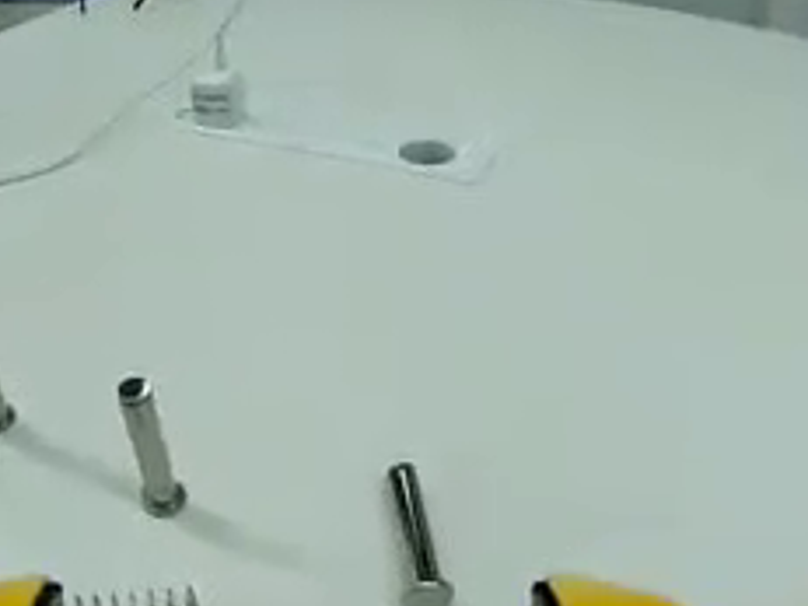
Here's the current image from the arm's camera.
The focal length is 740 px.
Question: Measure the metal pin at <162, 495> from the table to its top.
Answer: approximately 57 millimeters

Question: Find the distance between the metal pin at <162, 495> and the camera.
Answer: approximately 254 millimeters

